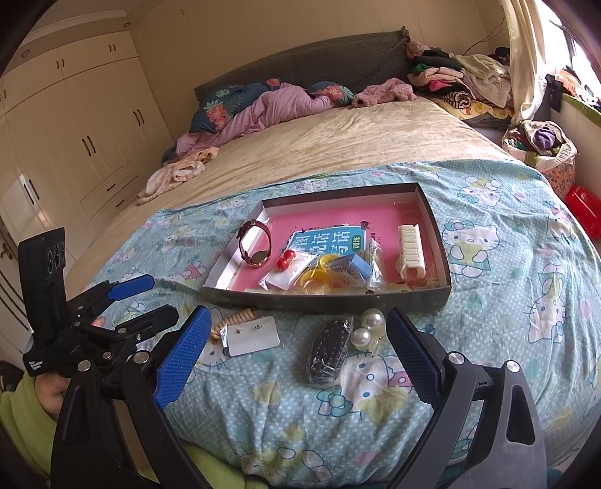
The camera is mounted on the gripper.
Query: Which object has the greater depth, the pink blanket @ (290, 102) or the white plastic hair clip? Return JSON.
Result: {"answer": "pink blanket"}
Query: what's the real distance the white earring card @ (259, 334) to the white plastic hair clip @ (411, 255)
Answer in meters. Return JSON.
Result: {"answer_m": 0.194}
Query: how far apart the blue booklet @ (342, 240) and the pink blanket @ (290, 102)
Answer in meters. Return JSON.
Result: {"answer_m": 1.365}
